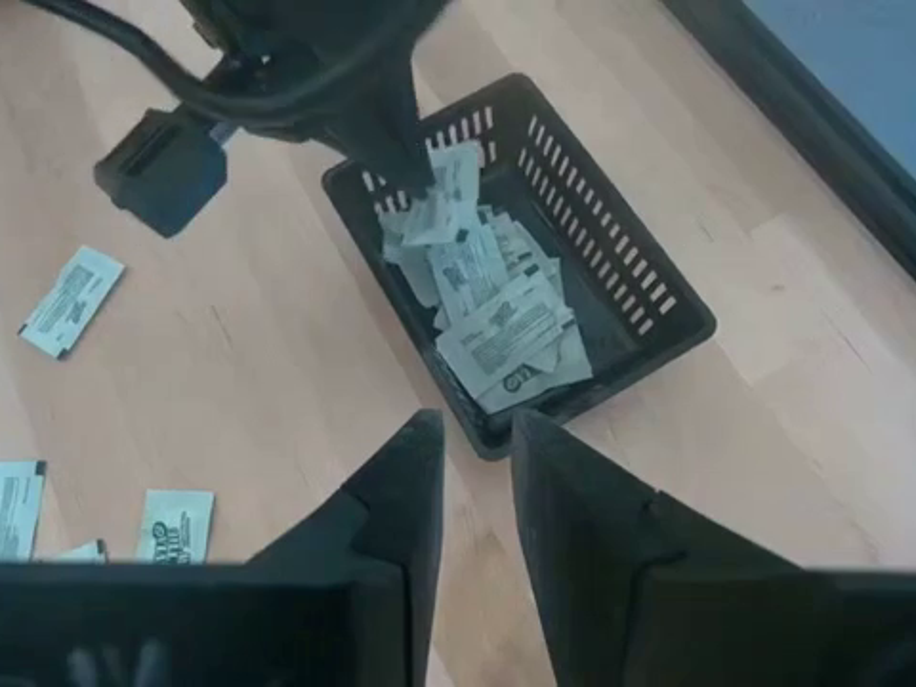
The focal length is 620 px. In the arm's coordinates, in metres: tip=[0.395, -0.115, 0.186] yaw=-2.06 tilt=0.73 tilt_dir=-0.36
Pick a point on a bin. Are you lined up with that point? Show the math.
Bin: at (626, 258)
Where the gripper would land if lowered straight down: (485, 530)
Gap right in the picture ≈ 0.069 m
Gap up in the picture ≈ 0.116 m
Picture right, in the arm's axes = (cos(yaw), sin(yaw)) = (cos(-2.06), sin(-2.06)) = (-0.470, -0.883)
Picture up, in the arm's axes = (-sin(yaw), cos(yaw)) = (0.883, -0.470)
Move = gap right × picture right + gap up × picture up = 0.069 × (-0.470, -0.883) + 0.116 × (0.883, -0.470) = (0.070, -0.115) m
Target = tip + move = (0.395, -0.115) + (0.070, -0.115) = (0.465, -0.230) m
Distance to move = √(0.070² + (-0.115)²) = 0.135 m
Lined up (within 0.02 m)? 0.135 ≥ 0.02, so no
